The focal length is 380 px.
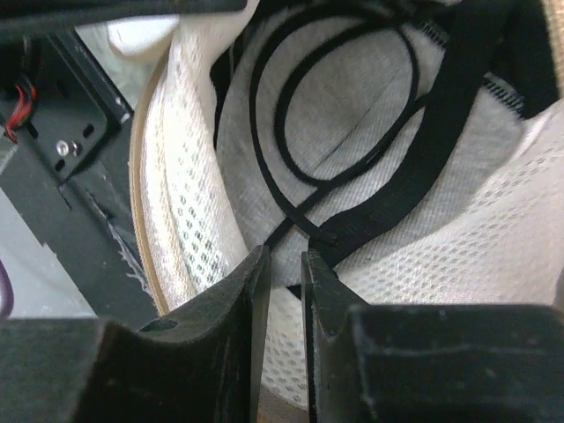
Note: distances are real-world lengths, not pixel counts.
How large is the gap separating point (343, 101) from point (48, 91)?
0.21 meters

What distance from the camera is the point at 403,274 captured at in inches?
6.69

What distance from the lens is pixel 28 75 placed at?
0.881 feet

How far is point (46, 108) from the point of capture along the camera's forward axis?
27.1cm

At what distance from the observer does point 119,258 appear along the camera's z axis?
26.7 cm

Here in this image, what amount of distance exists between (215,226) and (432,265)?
0.10 meters

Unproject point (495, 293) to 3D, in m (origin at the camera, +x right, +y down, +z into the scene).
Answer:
(0.088, 0.034, 0.152)

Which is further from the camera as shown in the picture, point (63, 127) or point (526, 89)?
point (63, 127)

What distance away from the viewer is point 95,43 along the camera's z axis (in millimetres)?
261

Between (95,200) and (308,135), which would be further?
(95,200)

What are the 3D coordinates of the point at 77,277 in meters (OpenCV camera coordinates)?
(-0.147, 0.047, 0.282)

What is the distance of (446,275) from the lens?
0.529 feet

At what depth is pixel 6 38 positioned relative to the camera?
0.08 meters

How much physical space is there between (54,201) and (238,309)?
0.25 metres

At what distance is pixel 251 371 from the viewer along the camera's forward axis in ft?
0.30

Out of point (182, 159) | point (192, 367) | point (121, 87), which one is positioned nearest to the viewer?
point (192, 367)

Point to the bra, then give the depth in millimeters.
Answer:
[429, 145], 174 millimeters

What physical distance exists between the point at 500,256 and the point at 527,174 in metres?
0.04
